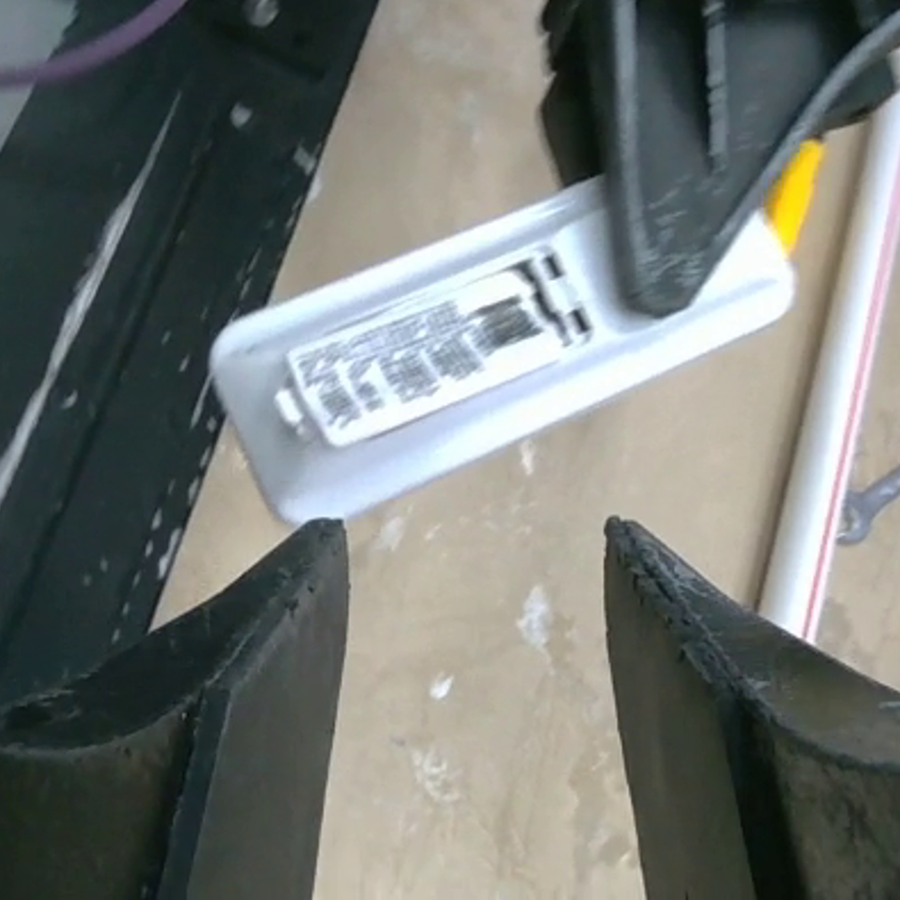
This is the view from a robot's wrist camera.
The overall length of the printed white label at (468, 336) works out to 5.6 centimeters.
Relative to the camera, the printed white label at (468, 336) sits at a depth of 21.1 centimeters.
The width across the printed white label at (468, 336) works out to 2.4 centimeters.
